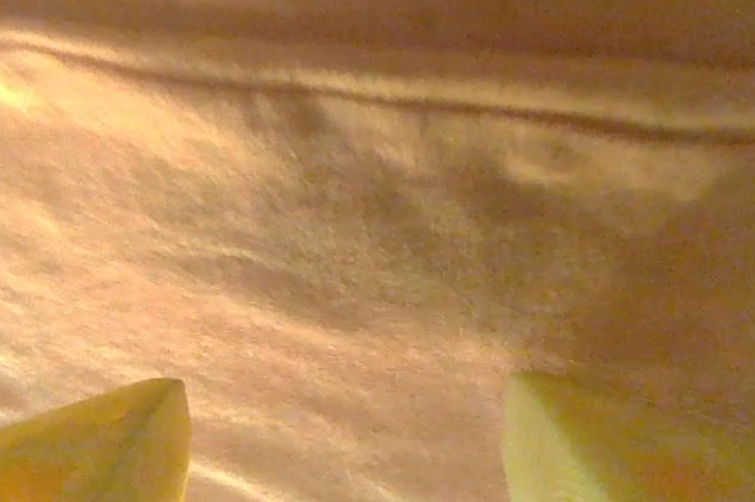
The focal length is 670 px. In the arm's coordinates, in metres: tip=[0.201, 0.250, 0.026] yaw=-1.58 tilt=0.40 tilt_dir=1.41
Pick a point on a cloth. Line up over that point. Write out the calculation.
Cloth: pixel (333, 236)
Where the gripper would land: (374, 356)
Gap right in the picture ≈ -0.005 m
Gap up in the picture ≈ 0.021 m
Picture right, in the arm's axes = (cos(yaw), sin(yaw)) = (cos(-1.58), sin(-1.58)) = (-0.009, -1.000)
Picture up, in the arm's axes = (-sin(yaw), cos(yaw)) = (1.000, -0.009)
Move = gap right * picture right + gap up * picture up = -0.005 * (-0.009, -1.000) + 0.021 * (1.000, -0.009) = (0.021, 0.005) m
New position = tip + move = (0.201, 0.250) + (0.021, 0.005) = (0.222, 0.255) m
Length of the move = sqrt(0.021^2 + 0.005^2) = 0.022 m
Lined up before the move (within 0.02 m)? 0.022 >= 0.02, so no
